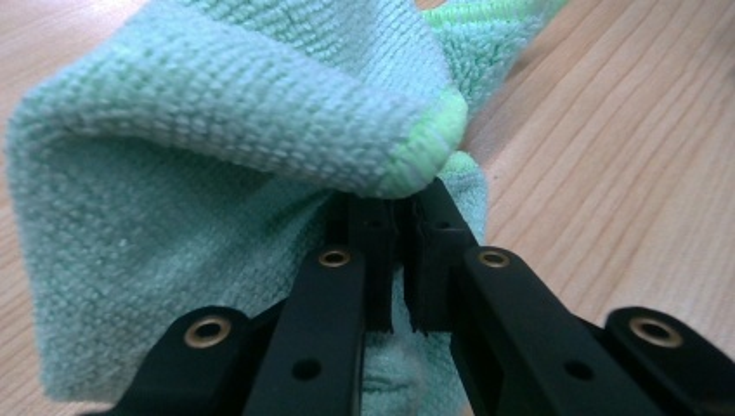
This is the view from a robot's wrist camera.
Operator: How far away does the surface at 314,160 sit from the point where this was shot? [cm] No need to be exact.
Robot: 7 centimeters
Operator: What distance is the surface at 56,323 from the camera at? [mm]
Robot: 72 millimeters
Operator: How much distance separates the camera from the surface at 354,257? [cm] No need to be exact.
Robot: 8 centimeters
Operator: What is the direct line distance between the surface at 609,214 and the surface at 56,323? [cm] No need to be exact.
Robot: 15 centimeters
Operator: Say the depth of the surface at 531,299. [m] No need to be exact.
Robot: 0.06 meters
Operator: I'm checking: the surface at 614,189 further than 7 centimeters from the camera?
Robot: Yes
